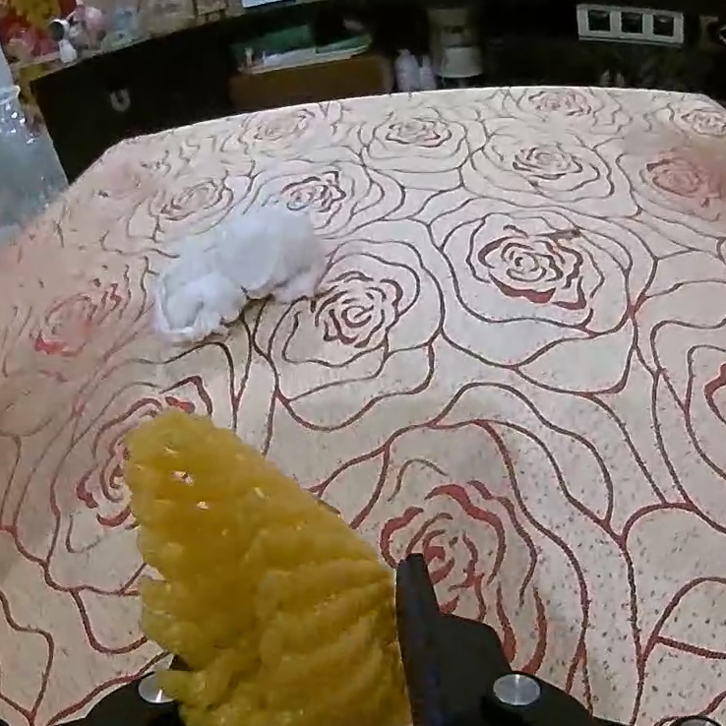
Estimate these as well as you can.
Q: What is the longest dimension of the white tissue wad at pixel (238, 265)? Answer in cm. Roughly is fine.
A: My estimate is 8 centimetres.
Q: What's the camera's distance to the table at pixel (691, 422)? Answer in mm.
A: Estimated at 202 millimetres.
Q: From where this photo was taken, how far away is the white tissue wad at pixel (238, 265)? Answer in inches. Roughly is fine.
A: Looks like 11 inches.
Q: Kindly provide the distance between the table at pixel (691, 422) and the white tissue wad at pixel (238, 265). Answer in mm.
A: Roughly 205 millimetres.
